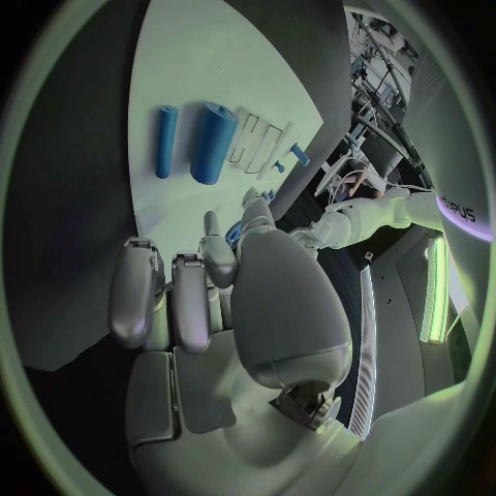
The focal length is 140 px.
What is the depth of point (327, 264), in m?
1.64
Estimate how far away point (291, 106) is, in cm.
16.6
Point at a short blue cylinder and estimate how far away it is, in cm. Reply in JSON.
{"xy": [217, 126], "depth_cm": 9.7}
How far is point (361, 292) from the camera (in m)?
2.02
